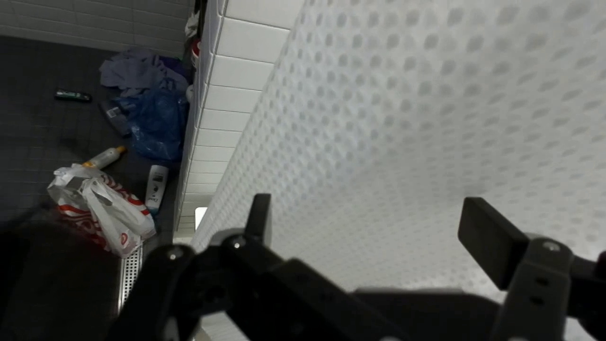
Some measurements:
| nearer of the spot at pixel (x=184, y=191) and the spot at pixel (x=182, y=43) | the spot at pixel (x=184, y=191) |
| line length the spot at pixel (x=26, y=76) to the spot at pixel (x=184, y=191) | 106 cm |
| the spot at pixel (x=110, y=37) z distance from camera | 159 cm |
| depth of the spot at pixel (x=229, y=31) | 48 cm |
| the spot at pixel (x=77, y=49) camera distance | 160 cm |
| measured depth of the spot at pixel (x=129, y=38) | 161 cm |
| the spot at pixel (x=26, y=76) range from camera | 147 cm |
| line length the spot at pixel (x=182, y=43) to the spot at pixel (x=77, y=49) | 46 cm |
